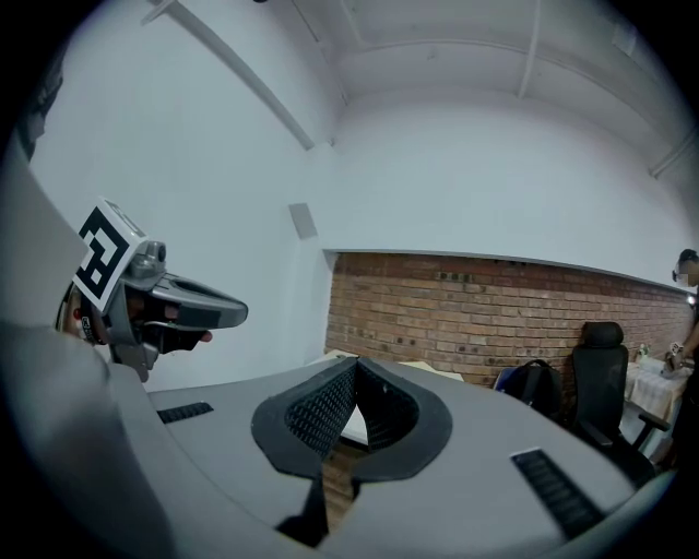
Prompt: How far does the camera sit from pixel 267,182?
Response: 78.5 cm.

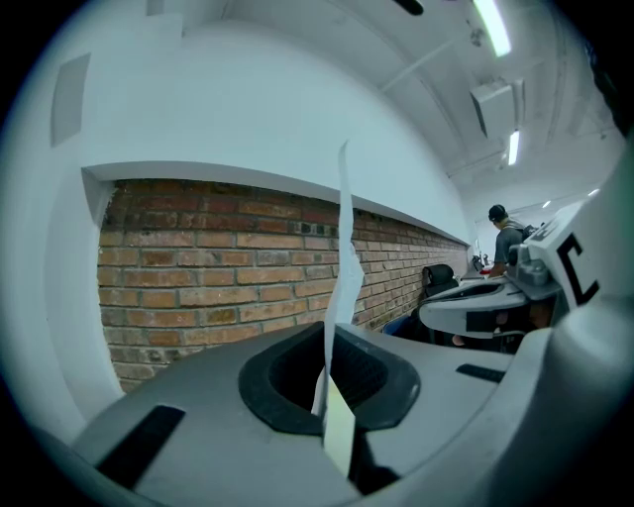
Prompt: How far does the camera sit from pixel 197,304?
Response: 35.2 cm.

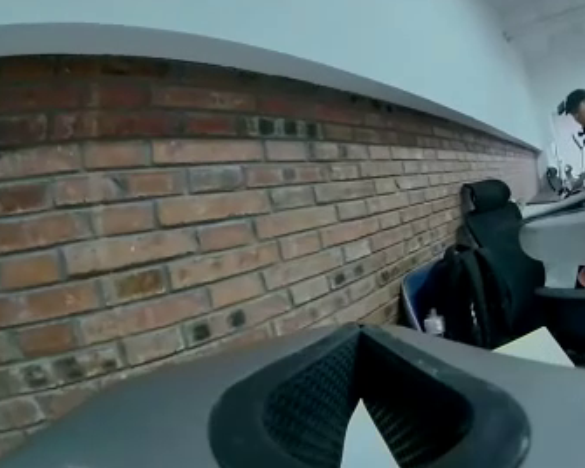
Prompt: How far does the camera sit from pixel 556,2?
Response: 137.6 cm.

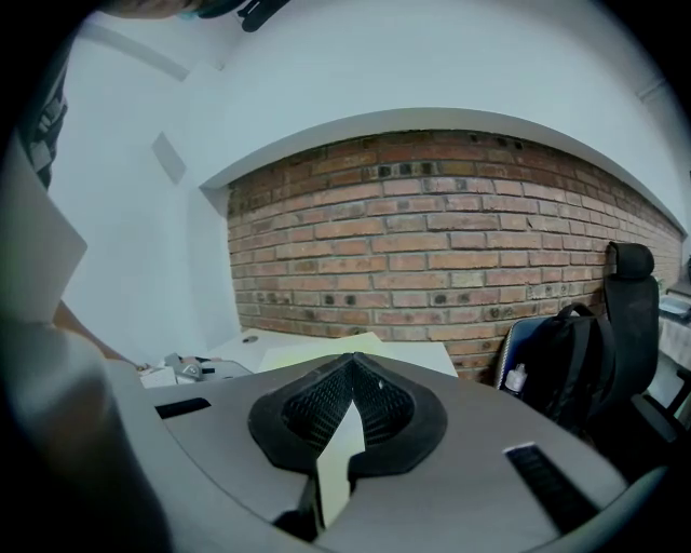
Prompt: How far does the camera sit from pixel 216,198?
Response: 60.2 cm.

